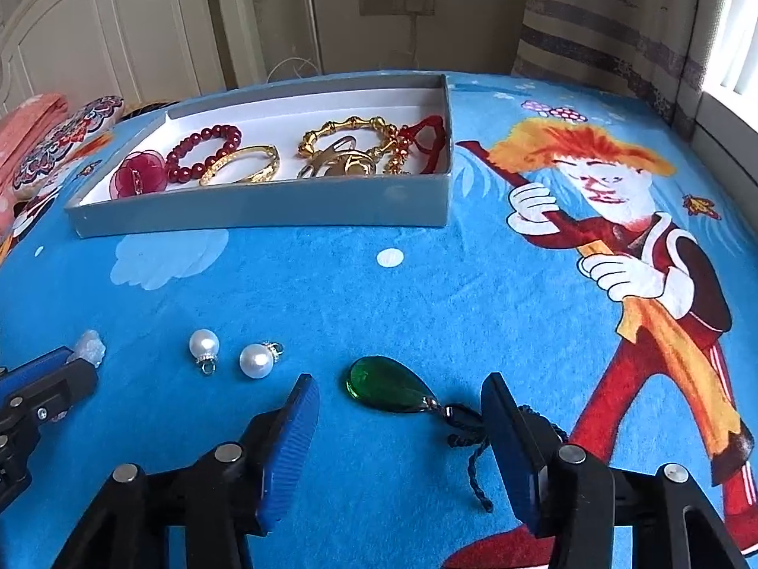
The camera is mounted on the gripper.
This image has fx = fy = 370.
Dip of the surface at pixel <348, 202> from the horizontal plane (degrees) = 88
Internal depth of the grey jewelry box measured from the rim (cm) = 3
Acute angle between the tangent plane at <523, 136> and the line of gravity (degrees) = 90
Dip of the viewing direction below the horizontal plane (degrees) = 49
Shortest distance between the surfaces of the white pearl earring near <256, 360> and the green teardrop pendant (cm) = 3
